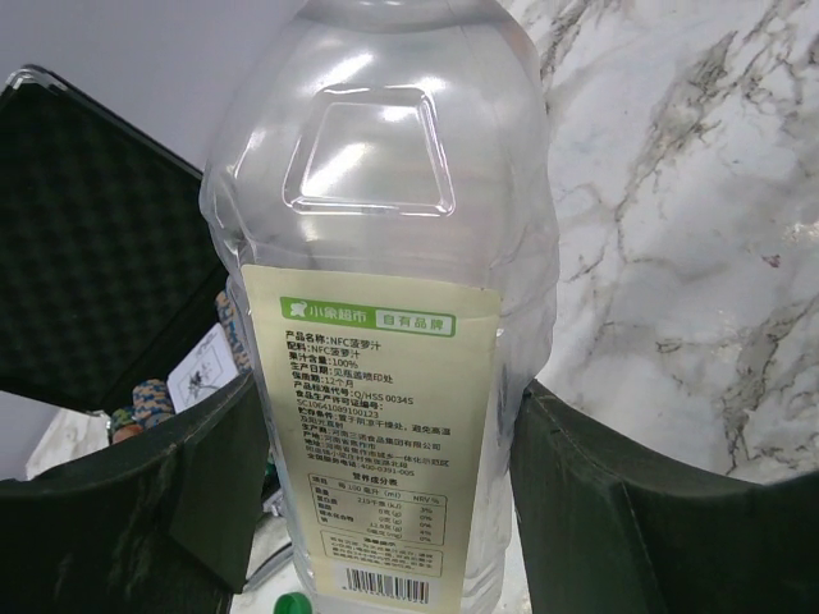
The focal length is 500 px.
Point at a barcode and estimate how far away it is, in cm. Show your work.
Location: (379, 585)
Opposite edges: (347, 579), (428, 594)
Size in pixels = √((428 − 347)² + (594 − 579)²) = 82 px
True size ≈ 2.6 cm
Distance from the camera = focal length × true size / size in pixels = 500 × 2.6 / 82 = 15.9 cm
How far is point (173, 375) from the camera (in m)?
0.505
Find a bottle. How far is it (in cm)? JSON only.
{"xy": [376, 160], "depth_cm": 9.0}
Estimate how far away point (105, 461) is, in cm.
7.8
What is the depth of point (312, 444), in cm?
12.4
